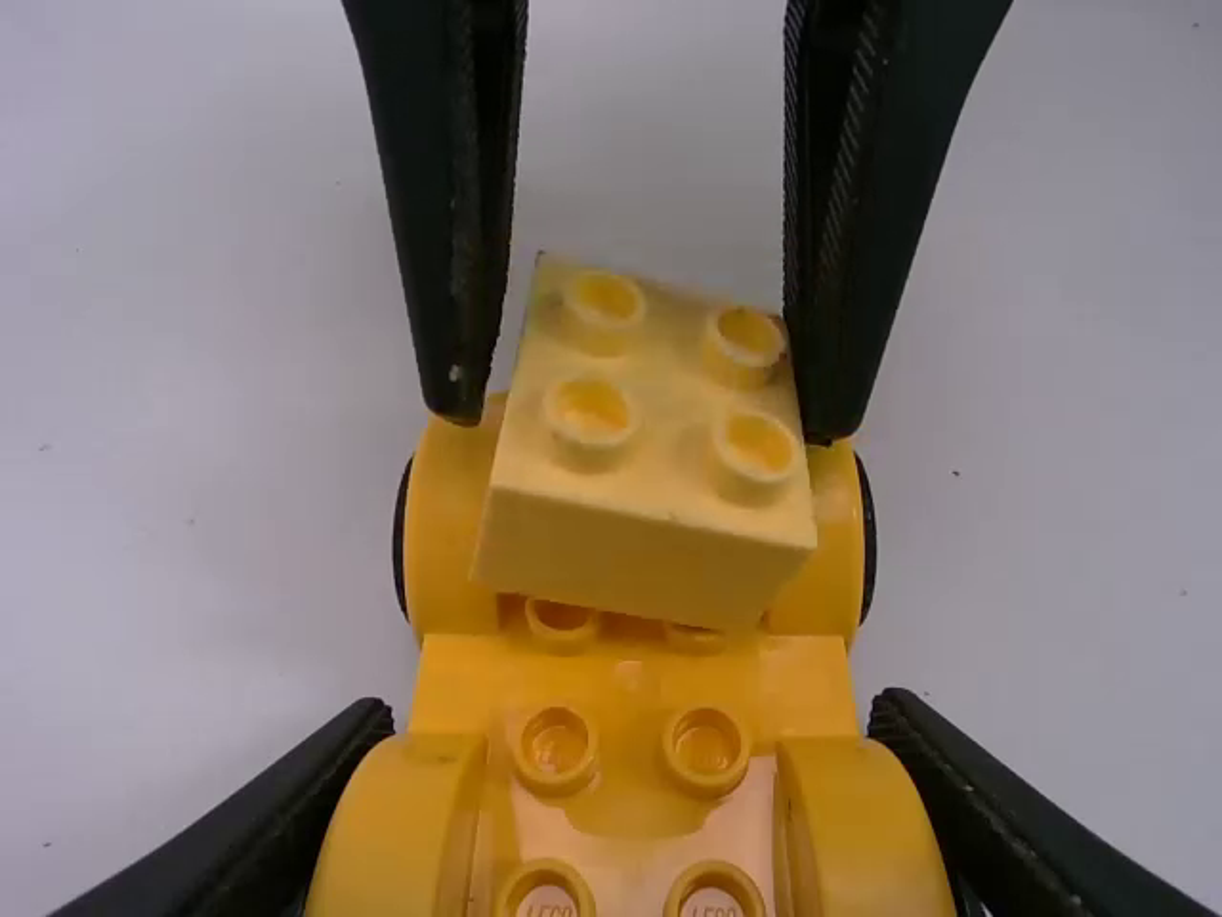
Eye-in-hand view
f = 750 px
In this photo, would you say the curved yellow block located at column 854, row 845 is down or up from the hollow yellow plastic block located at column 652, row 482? Down.
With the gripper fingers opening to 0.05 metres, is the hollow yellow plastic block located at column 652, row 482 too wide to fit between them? No.
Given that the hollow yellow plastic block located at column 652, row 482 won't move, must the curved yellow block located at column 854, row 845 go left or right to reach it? Left.
